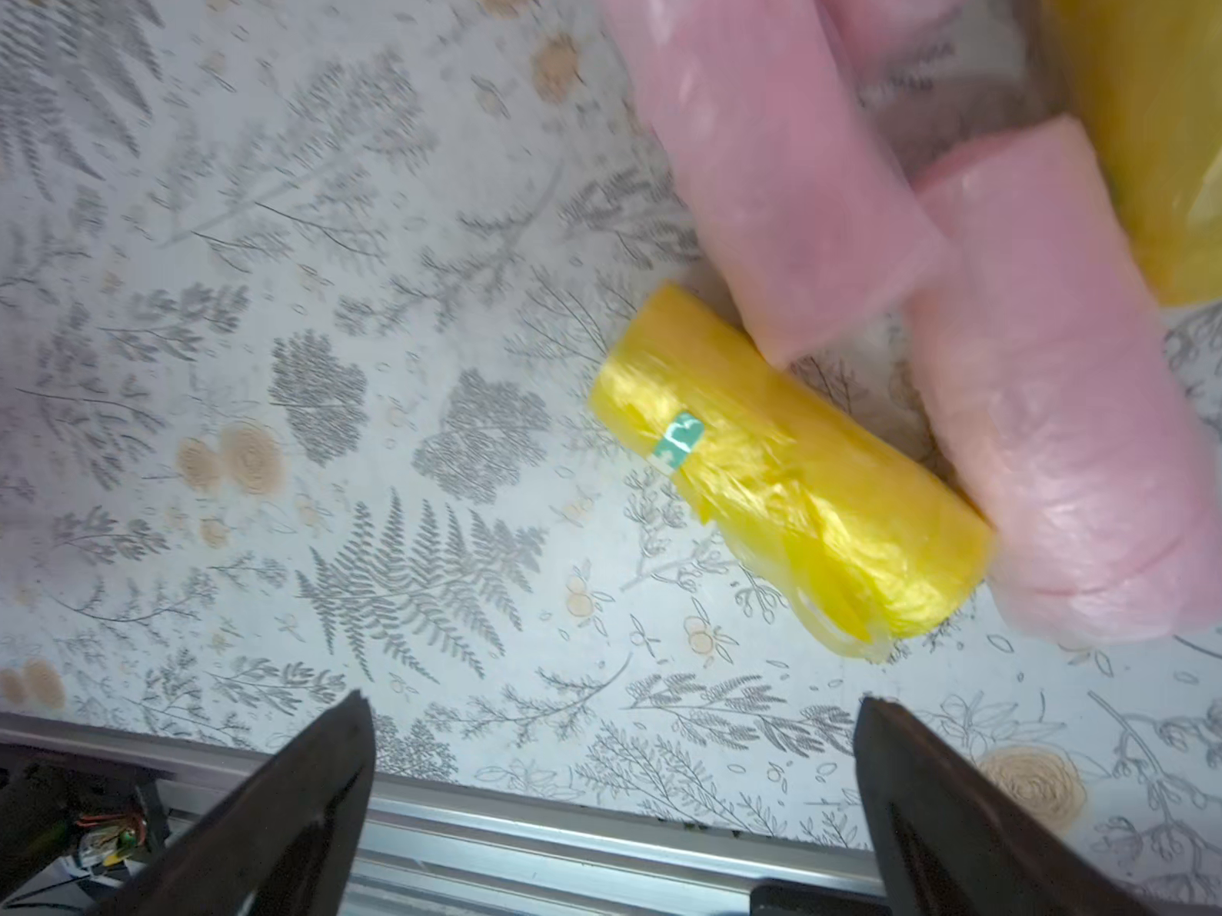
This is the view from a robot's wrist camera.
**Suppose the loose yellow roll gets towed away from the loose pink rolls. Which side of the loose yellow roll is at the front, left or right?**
Left

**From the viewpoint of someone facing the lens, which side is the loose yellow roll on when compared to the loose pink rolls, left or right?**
Right

